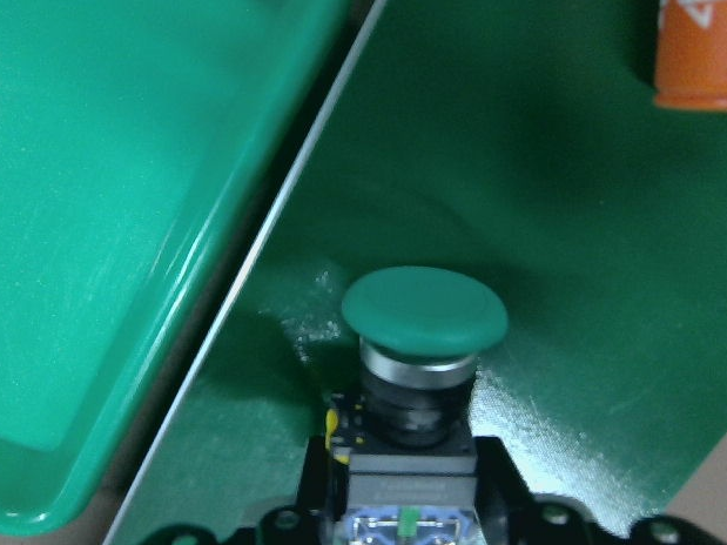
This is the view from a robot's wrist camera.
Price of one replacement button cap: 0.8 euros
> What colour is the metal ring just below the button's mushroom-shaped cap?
Silver
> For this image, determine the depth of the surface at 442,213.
The surface at 442,213 sits 0.140 m from the camera.
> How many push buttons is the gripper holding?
Just one
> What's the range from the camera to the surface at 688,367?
The scene depth at the surface at 688,367 is 0.158 m.
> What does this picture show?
A gripper holds a push button with a round cap above a dark green surface, with a green tray on the left and part of an orange object at the top right.
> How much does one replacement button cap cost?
One replacement button cap costs 0.8 euros.
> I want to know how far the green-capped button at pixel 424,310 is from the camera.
From the viewpoint of this photo, the green-capped button at pixel 424,310 is 0.134 m away.
